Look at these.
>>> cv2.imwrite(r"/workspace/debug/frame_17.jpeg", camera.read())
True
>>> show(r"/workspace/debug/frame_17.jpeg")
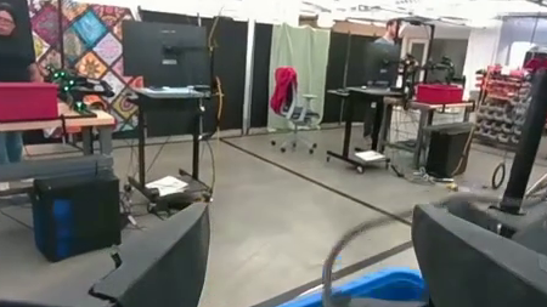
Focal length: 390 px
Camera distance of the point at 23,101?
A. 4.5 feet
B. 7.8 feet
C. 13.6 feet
B
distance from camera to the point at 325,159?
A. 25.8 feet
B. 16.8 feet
B
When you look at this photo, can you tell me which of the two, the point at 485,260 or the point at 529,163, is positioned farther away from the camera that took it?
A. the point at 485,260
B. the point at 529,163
B
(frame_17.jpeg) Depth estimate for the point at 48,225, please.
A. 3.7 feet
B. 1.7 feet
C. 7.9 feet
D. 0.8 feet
C
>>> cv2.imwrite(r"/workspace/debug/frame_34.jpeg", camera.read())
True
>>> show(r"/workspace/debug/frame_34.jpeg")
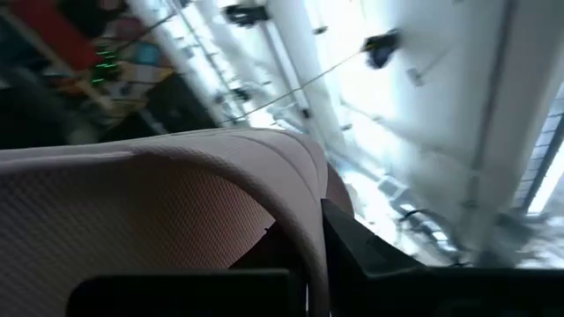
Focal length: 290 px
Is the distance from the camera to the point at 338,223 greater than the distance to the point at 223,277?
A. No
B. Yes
B
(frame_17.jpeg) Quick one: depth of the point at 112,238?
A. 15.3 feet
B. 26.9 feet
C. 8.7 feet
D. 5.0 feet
C
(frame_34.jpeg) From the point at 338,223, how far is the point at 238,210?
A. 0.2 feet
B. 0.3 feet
A
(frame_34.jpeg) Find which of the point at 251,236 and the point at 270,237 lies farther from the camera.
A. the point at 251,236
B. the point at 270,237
A
